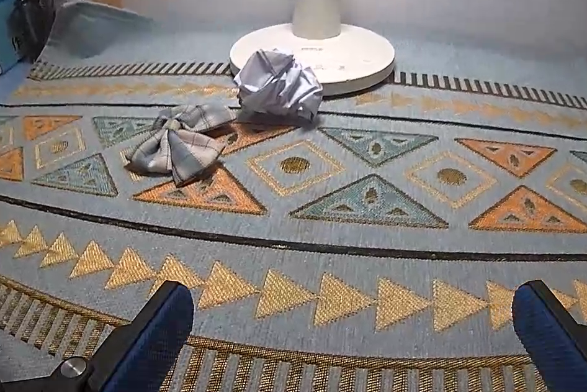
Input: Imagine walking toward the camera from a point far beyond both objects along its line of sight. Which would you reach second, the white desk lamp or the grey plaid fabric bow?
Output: The grey plaid fabric bow
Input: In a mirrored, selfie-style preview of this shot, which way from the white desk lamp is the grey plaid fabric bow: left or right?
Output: Right
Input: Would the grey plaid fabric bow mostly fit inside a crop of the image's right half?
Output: No
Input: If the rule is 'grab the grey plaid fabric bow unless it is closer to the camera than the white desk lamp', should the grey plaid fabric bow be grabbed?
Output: No
